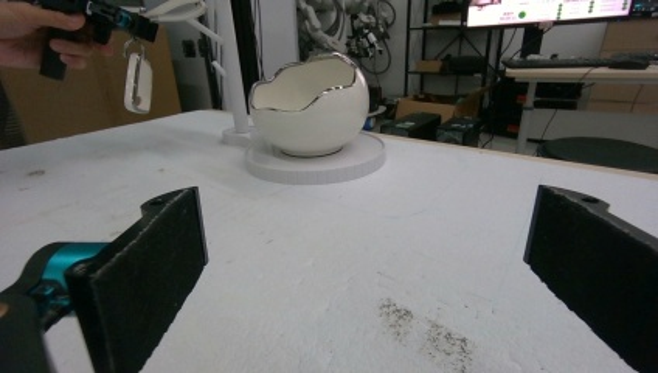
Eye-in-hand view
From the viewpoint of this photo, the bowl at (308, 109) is 32.6 cm away.
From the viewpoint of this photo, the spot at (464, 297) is 18.6 cm away.
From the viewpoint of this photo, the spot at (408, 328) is 16.8 cm away.
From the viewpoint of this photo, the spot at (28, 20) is 36.1 cm away.
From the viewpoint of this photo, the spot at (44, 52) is 39.9 cm away.
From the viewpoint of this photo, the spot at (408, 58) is 319.2 cm away.
